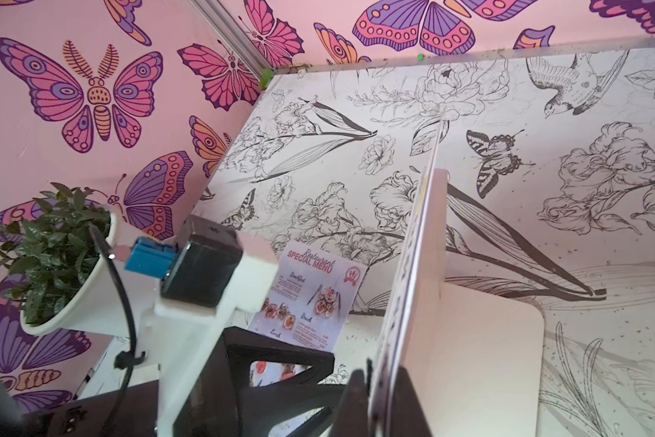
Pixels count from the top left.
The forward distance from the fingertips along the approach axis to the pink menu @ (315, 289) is 26.9 centimetres.
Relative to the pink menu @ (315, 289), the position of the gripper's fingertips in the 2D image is lower.
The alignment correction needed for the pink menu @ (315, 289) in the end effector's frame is 7.9 centimetres to the left and 19.8 centimetres down.
